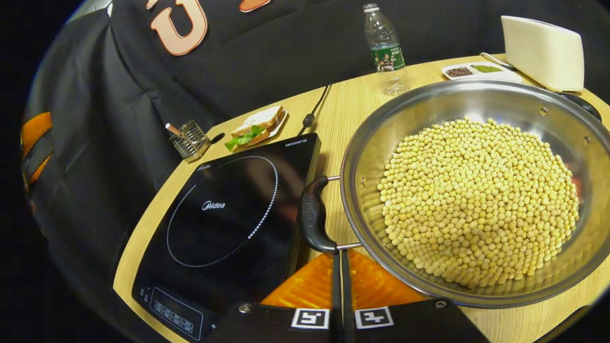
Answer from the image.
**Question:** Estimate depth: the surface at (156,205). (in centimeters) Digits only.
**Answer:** 47.9

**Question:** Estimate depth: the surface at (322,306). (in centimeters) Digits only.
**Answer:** 8.4

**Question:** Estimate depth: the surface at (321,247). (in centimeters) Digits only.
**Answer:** 13.8

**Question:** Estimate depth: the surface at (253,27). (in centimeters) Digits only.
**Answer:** 52.4

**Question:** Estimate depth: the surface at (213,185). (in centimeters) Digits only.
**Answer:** 31.1

